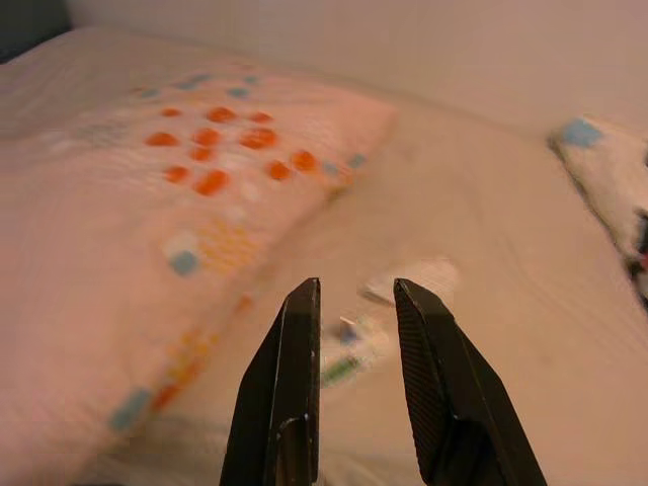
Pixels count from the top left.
The distance between the lens and point 584,114 is 901 millimetres.
Measured point to point, point 57,201 and point 580,139 are 975 millimetres apart.
Point 178,451 and point 580,139 differ in depth, and the closer of them is point 178,451.
Between point 57,201 and point 343,343, the one more in the foreground is point 57,201.
